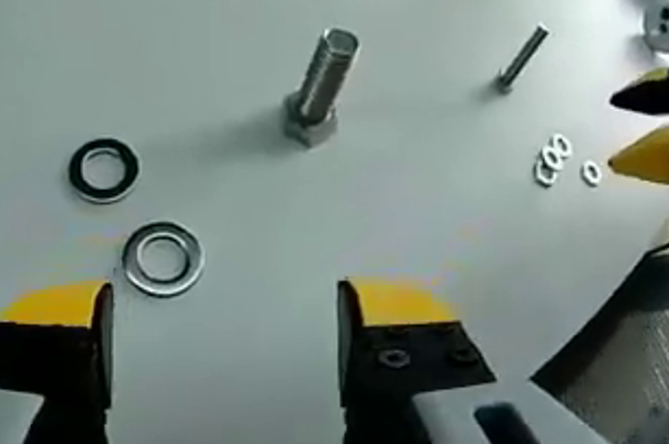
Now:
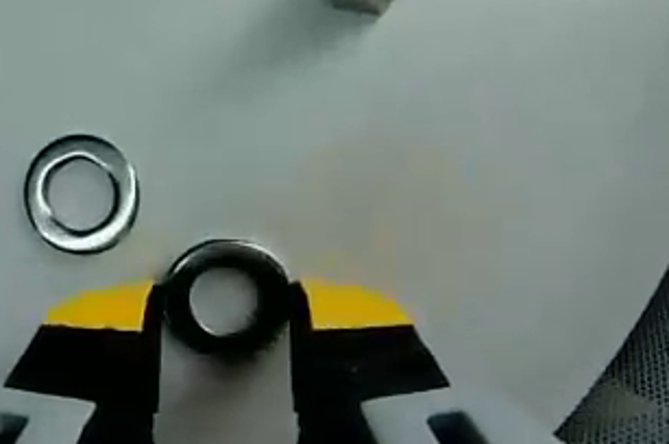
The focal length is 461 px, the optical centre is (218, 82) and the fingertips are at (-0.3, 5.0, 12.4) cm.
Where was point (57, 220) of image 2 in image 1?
[88, 182]
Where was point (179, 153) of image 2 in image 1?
[167, 174]
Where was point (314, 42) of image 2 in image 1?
[265, 149]
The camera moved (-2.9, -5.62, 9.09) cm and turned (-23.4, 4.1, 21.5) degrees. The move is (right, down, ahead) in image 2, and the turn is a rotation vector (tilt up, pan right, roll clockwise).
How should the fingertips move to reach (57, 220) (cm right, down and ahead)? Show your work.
Match in image 1: (88, 182)
Lens distortion: significant, but it mostly cancels in the depth
Corrected for the turn = (88, 182) rotated by (23.4, -4.1, -21.5) degrees = (66, 43)
Parallax in y = 43 - 220 = -177 px
Pixels from centre = 43 - 82 = -39 px
Depth = (focal length * move down - pixels from centre * move ahead) / parallax = (461 * (-5.62) - (-39) * 9.09) / (-177) = (-2590.82 - (-354.51)) / (-177) = -2236.31 / (-177) = 12.6 cm
Right of the camera: about -4.8 cm
Down from the camera: about 4.1 cm
From the fingertips = (right, down, depth) - fingertips = (-4.8, 4.1, 12.6) - (-0.3, 5.0, 12.4) = (-4.5, -0.9, 0.2) cm
Between the fingers? maybe
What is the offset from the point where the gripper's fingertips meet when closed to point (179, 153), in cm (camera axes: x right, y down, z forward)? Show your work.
Match in image 1: (167, 174)
Lens distortion: small
Corrected for the turn = (167, 174) rotated by (23.4, -4.1, -21.5) degrees = (136, 6)
Parallax in y = 6 - 153 = -147 px
Pixels from centre = 6 - 82 = -76 px
Depth = (focal length * move down - pixels from centre * move ahead) / parallax = (461 * (-5.62) - (-76) * 9.09) / (-147) = (-2590.82 - (-690.84)) / (-147) = -1899.98 / (-147) = 12.9 cm
Right of the camera = (x - centre x) * depth / focal length = (179 - 218) * 12.9 / 461 = -1.1 cm
Down from the camera = (y - centre y) * depth / focal length = (153 - 82) * 12.9 / 461 = 2.0 cm
From the fingertips = (right, down, depth) - fingertips = (-1.1, 2.0, 12.9) - (-0.3, 5.0, 12.4) = (-0.8, -3.0, 0.5) cm
Between the fingers? no
